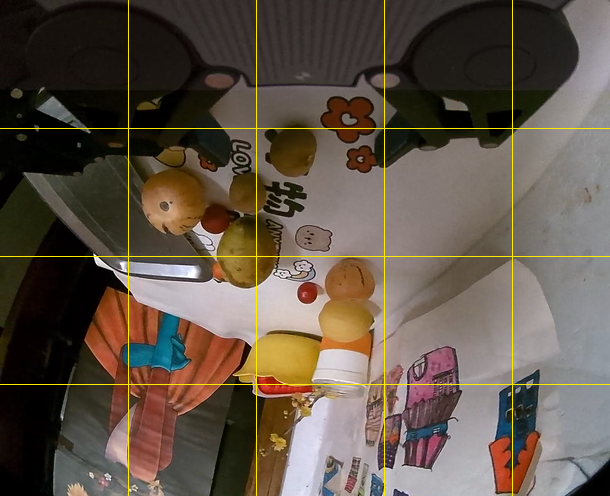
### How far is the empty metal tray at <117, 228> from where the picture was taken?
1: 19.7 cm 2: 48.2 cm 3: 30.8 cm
3

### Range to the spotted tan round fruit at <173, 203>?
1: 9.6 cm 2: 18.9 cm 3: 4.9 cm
2

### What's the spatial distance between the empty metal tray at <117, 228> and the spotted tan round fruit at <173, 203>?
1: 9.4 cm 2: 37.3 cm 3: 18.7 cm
3

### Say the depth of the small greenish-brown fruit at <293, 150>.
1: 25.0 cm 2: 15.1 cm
2

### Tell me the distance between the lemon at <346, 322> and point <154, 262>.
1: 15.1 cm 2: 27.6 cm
2

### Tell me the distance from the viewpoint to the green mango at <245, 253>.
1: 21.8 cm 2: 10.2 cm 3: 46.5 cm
1

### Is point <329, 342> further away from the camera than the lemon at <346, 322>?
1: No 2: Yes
2

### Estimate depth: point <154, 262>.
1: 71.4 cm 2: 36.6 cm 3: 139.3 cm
2

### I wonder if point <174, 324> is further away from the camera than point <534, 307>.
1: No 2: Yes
2

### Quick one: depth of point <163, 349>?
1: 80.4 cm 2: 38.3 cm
1

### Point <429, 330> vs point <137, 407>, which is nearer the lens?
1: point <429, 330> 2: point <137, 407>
1

